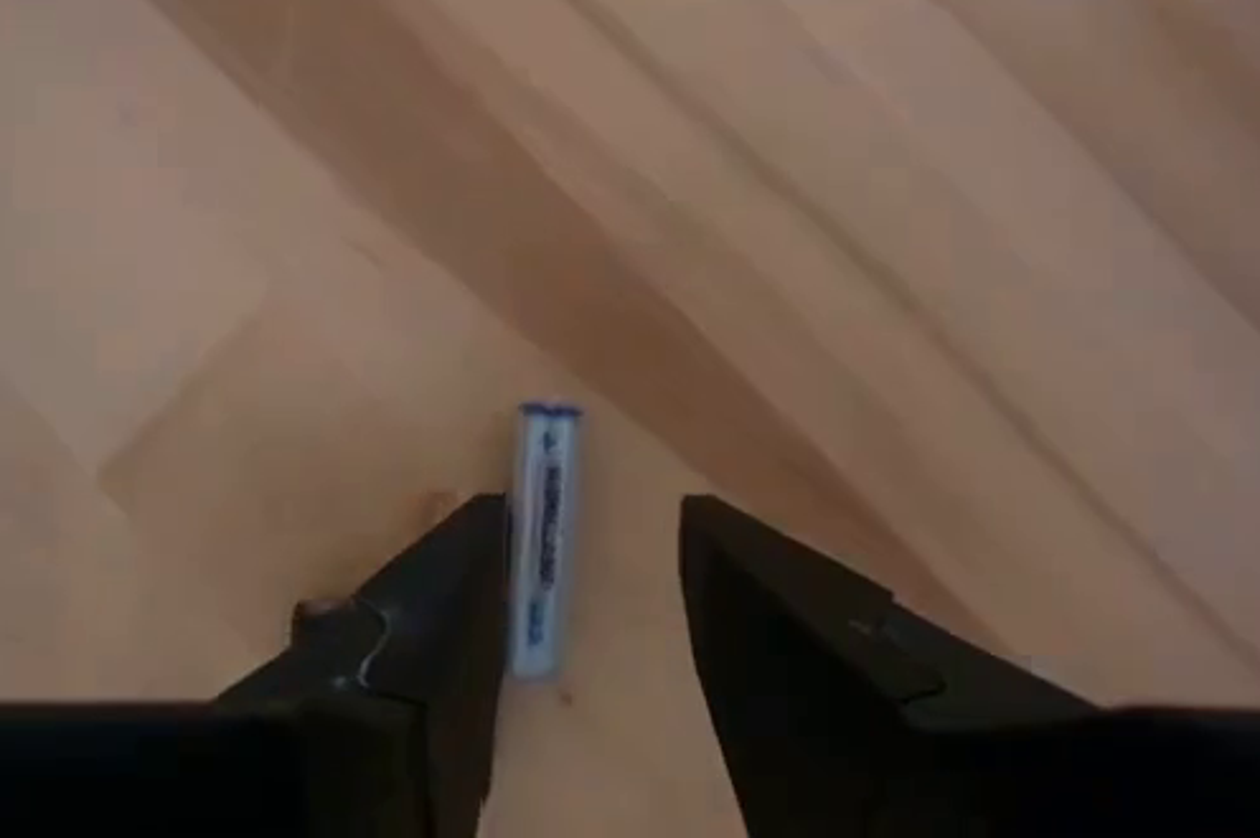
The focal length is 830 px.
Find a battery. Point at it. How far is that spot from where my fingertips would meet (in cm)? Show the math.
Where the fingertips would meet: pixel (590, 528), depth ~ 10.9 cm
Battery: pixel (544, 542), depth ~ 13.4 cm
Forward = object depth - fingertip depth = 13.4 - 10.9 = 2.5 cm
Right of the fingertips ~ -0.5 cm
Down from the fingertips ~ 0.7 cm
Total distance = sqrt(forward**2 + right**2 + down**2) = sqrt(2.5**2 + (-0.5)**2 + 0.7**2) = 2.6 cm
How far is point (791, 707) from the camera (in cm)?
7.4
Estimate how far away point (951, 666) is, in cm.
6.2
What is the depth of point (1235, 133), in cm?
12.8
